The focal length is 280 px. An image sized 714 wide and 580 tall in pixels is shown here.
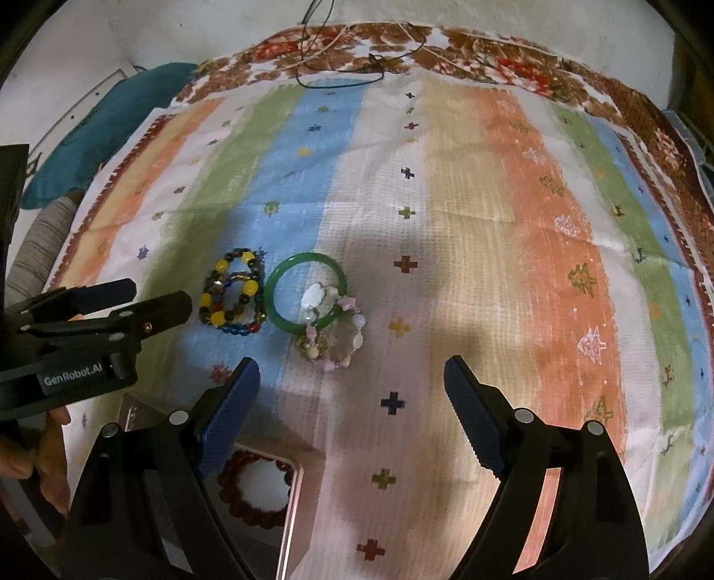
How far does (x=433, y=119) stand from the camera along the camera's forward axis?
0.33 m

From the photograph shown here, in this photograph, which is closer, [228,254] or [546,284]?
[546,284]

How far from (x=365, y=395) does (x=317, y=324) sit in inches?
2.62

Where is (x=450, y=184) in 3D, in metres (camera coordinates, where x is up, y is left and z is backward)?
(0.116, -0.102, -0.269)

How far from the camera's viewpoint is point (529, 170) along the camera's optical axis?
0.28 meters

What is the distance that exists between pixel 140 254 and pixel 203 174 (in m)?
0.15

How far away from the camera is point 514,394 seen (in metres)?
0.17

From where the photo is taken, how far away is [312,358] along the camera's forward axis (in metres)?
0.20

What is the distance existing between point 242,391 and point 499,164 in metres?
0.35

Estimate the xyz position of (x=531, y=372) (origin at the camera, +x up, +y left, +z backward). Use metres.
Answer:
(-0.064, -0.138, -0.178)

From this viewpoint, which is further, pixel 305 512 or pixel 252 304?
pixel 252 304

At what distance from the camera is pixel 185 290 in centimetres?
24.5

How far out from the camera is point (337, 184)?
28.0cm

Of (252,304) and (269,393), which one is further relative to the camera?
(252,304)

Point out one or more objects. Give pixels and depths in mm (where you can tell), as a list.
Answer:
- green bangle [272, 308]
- shiny metal box [290, 513]: 102 mm
- red bead bracelet [255, 504]

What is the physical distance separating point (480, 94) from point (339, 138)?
31.5cm

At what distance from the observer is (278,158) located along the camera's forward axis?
324mm

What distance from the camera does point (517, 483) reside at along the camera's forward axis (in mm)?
45
